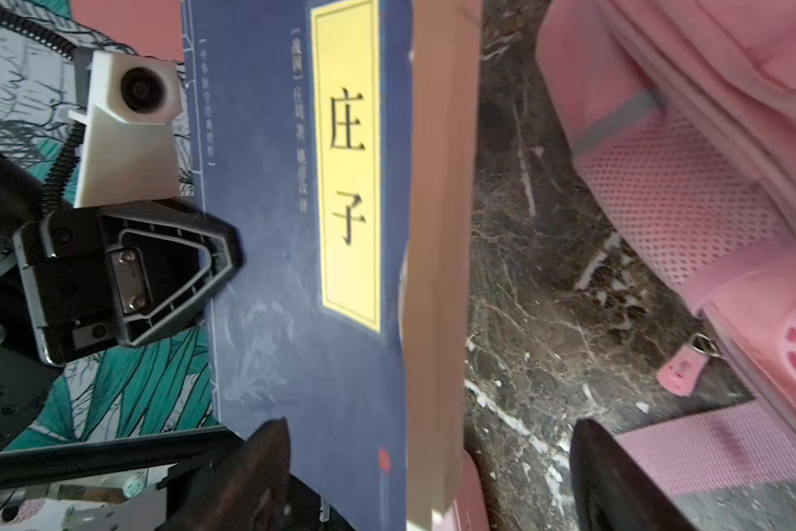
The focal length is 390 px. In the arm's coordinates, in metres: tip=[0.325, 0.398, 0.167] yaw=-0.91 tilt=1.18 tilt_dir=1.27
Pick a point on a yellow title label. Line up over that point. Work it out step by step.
Yellow title label: at (343, 22)
Where the gripper would land: (677, 416)
Error right in the image: about 0.004 m
Error up in the image: about 0.105 m
Image right, in the arm's axes = (cos(yaw), sin(yaw)) = (cos(-0.91), sin(-0.91)) = (0.614, -0.790)
Image up, in the arm's axes = (-sin(yaw), cos(yaw)) = (0.790, 0.614)
Move = error right * image right + error up * image up = 0.004 * (0.614, -0.790) + 0.105 * (0.790, 0.614) = (0.085, 0.061) m
Target = tip + move = (0.325, 0.398) + (0.085, 0.061) = (0.410, 0.459) m
Length of the move = sqrt(0.085^2 + 0.061^2) = 0.105 m
Lined up before moving (within 0.02 m)? 0.105 >= 0.02, so no
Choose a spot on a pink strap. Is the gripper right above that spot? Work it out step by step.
Pink strap: at (729, 447)
Where the gripper would land: (677, 416)
Error right in the image: about 0.016 m
Error up in the image: about -0.010 m
Image right, in the arm's axes = (cos(yaw), sin(yaw)) = (cos(-0.91), sin(-0.91)) = (0.614, -0.790)
Image up, in the arm's axes = (-sin(yaw), cos(yaw)) = (0.790, 0.614)
Move = error right * image right + error up * image up = 0.016 * (0.614, -0.790) + (-0.010) * (0.790, 0.614) = (0.002, -0.019) m
Target = tip + move = (0.325, 0.398) + (0.002, -0.019) = (0.327, 0.379) m
Length of the move = sqrt(0.002^2 + (-0.019)^2) = 0.019 m
Lined up (within 0.02 m)? 0.019 < 0.02, so yes
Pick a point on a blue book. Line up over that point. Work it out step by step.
Blue book: at (296, 39)
Where the gripper would land: (677, 416)
Error right in the image: about -0.017 m
Error up in the image: about 0.111 m
Image right, in the arm's axes = (cos(yaw), sin(yaw)) = (cos(-0.91), sin(-0.91)) = (0.614, -0.790)
Image up, in the arm's axes = (-sin(yaw), cos(yaw)) = (0.790, 0.614)
Move = error right * image right + error up * image up = -0.017 * (0.614, -0.790) + 0.111 * (0.790, 0.614) = (0.077, 0.082) m
Target = tip + move = (0.325, 0.398) + (0.077, 0.082) = (0.402, 0.480) m
Length of the move = sqrt(0.077^2 + 0.082^2) = 0.112 m
Lined up before moving (within 0.02 m)? 0.112 >= 0.02, so no
